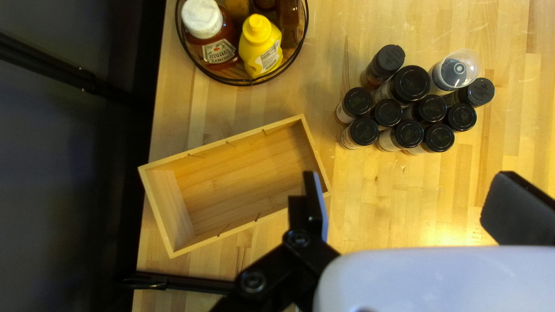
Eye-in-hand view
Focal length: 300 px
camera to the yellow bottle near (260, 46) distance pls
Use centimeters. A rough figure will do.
Its depth is about 44 cm.
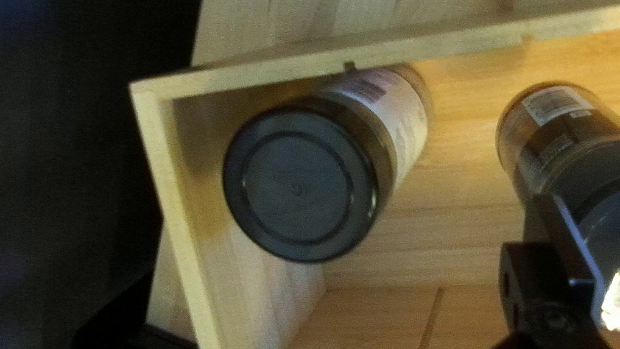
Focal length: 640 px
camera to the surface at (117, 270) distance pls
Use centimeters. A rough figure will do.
Its depth is about 65 cm.
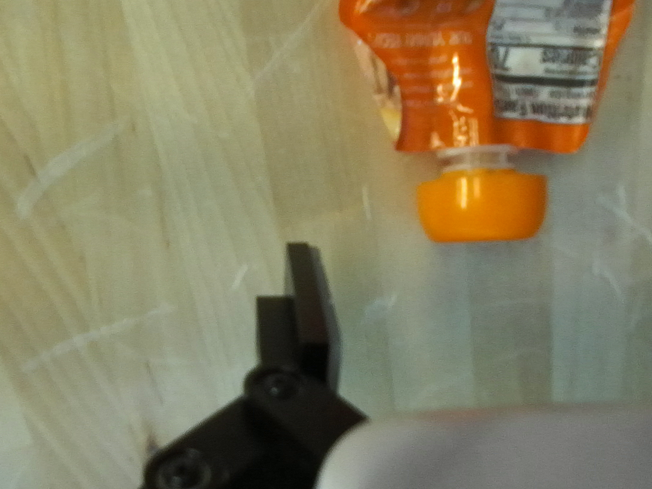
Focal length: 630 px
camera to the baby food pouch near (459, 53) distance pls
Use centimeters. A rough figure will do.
Its depth is about 17 cm.
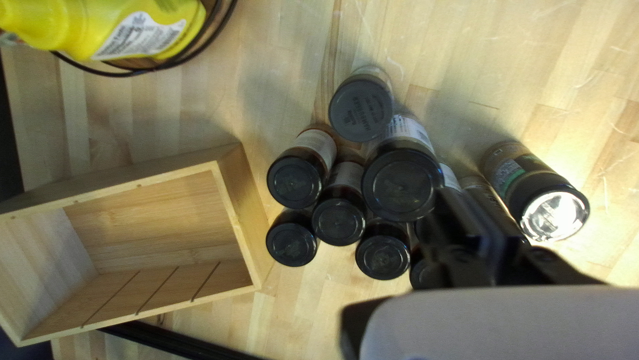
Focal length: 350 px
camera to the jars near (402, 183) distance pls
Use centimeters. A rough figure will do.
Its depth is about 23 cm.
